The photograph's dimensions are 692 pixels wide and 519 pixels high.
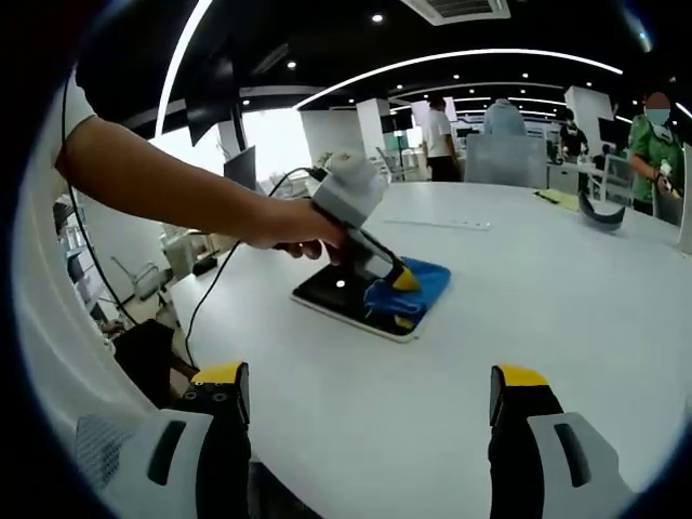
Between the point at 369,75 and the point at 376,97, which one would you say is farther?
the point at 376,97

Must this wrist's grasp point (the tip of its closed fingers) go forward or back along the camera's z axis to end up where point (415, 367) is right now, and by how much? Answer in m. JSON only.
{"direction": "forward", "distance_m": 0.089}

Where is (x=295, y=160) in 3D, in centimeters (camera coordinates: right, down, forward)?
(-148.0, -243.8, 482.6)

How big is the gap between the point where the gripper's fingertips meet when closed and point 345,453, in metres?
0.109

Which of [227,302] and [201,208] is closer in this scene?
[201,208]

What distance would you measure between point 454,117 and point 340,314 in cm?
306.4

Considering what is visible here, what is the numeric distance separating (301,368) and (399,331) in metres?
0.125

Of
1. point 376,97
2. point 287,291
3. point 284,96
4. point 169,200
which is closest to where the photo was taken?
point 169,200

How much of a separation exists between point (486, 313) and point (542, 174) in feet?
3.315

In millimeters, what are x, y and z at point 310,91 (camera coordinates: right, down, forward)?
(-1079, -3895, 3971)

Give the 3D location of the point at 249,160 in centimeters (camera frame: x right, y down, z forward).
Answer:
(-44.4, -42.1, 78.1)

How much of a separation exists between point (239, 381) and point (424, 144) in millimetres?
2696

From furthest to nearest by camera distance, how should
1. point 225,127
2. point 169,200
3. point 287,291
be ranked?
point 225,127 > point 287,291 > point 169,200

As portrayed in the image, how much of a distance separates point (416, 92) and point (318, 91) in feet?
8.587

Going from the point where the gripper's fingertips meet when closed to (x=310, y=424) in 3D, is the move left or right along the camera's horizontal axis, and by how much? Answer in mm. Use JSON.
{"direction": "left", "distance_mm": 57}

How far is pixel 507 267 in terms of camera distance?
33.2 cm

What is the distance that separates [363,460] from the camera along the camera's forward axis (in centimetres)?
13.7

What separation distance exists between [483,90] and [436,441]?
7002mm

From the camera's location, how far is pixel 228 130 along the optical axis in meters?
3.511

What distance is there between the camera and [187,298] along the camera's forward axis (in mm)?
456

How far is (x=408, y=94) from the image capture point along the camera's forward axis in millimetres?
4857

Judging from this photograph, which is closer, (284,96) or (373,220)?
(373,220)

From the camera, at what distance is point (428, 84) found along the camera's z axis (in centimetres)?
417.1

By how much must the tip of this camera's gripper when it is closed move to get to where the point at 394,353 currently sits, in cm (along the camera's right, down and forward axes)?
(2.8, 4.4, 11.3)

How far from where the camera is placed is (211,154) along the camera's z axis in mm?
3369

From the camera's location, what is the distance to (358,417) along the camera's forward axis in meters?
0.176

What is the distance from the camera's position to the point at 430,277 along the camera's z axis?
0.325 meters
